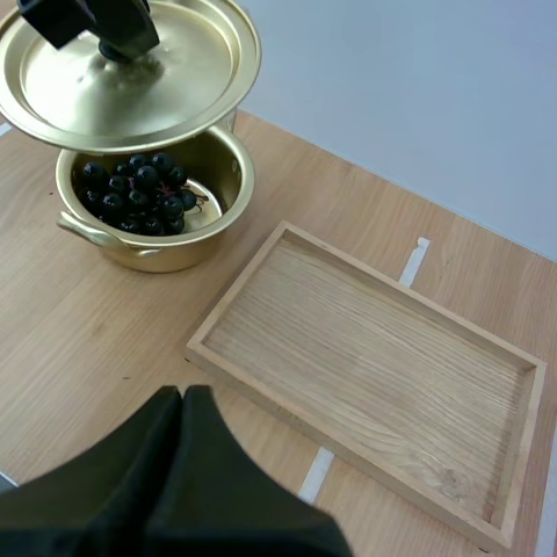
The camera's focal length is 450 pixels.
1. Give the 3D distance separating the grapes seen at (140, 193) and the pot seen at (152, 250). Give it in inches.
2.5
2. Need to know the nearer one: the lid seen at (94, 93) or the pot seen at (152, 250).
lid
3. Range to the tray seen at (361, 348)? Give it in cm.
38.3
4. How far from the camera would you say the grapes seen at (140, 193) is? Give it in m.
0.382
